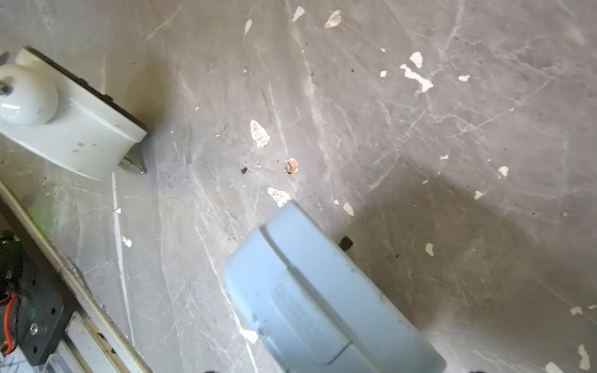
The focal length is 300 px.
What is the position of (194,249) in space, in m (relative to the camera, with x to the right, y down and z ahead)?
(-0.078, 0.046, 0.243)

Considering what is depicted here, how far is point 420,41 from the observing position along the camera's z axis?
0.187 m

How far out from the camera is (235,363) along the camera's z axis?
21.0cm

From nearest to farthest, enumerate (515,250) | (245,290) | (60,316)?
1. (245,290)
2. (515,250)
3. (60,316)

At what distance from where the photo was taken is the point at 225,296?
0.223 m

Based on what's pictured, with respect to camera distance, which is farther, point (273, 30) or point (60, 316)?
point (60, 316)

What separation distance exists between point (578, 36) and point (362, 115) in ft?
0.388

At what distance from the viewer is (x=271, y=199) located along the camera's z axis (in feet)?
0.714

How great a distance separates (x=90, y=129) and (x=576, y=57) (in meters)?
0.295

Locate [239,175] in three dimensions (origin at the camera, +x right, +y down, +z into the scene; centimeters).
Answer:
(-4.2, -0.6, 23.4)

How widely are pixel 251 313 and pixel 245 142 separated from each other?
142 mm

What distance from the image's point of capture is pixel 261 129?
23.1cm

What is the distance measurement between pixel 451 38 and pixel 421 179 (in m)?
0.080

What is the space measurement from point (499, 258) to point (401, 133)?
0.282ft

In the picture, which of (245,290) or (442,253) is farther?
(442,253)

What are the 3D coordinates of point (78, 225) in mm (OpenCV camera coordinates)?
(-204, 36, 313)

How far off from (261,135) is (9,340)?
0.951 feet

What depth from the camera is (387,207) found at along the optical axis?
0.179 m

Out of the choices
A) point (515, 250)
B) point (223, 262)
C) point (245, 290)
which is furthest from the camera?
point (223, 262)

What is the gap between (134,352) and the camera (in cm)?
25.6

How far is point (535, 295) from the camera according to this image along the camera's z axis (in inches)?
5.37

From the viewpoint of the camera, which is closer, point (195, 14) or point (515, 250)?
point (515, 250)

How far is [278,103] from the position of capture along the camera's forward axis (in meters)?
0.228
